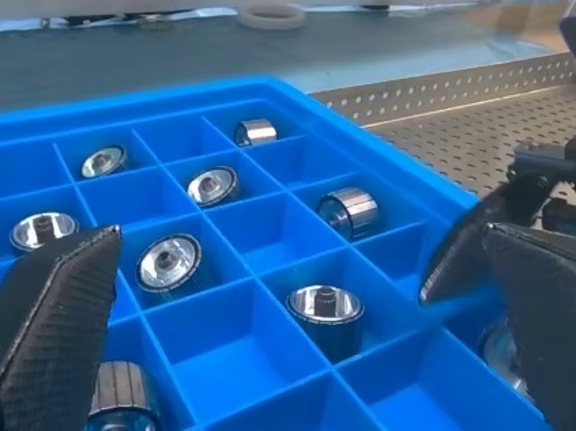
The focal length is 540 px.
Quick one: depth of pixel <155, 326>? Around 22.2 centimetres.
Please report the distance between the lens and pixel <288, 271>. Looks like 25.1 centimetres.
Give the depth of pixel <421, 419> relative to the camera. Looks like 21.9 centimetres.
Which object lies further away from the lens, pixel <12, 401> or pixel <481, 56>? That's pixel <481, 56>.
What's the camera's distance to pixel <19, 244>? The depth is 26.6 centimetres.
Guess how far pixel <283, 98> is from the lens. That's 38.2 centimetres.
